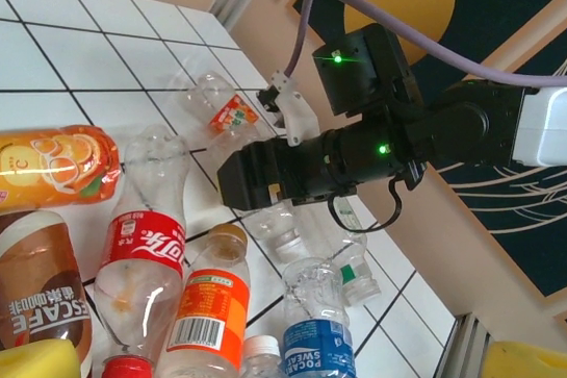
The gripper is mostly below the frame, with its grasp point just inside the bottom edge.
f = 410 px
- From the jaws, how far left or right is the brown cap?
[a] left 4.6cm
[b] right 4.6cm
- a
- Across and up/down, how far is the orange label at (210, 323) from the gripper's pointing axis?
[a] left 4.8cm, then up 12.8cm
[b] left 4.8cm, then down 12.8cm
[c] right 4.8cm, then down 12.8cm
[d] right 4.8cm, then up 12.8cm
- b
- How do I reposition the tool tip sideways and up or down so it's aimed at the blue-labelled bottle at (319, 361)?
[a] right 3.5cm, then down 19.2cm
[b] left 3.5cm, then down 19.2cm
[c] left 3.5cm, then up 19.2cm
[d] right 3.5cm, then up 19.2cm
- a
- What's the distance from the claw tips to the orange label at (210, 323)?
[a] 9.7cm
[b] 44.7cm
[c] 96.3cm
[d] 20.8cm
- d
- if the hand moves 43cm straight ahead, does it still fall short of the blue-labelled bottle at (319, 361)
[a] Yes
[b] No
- b
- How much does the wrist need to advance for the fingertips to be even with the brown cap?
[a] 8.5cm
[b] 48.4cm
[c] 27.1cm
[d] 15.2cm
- c
